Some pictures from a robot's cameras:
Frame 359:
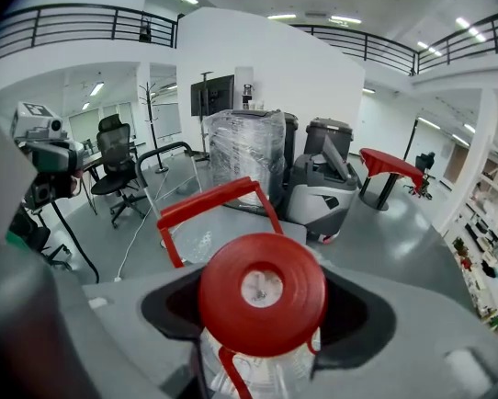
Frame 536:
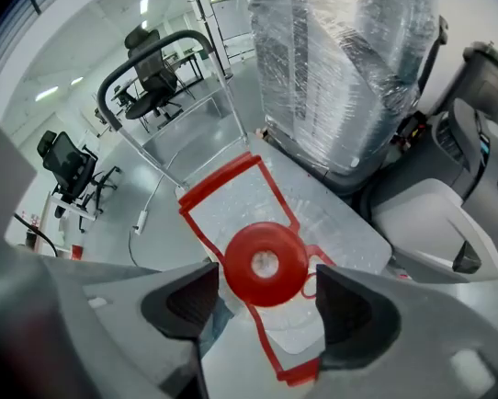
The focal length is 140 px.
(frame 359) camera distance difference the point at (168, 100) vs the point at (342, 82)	346cm
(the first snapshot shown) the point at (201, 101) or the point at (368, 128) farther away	the point at (368, 128)
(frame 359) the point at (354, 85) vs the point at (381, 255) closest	the point at (381, 255)
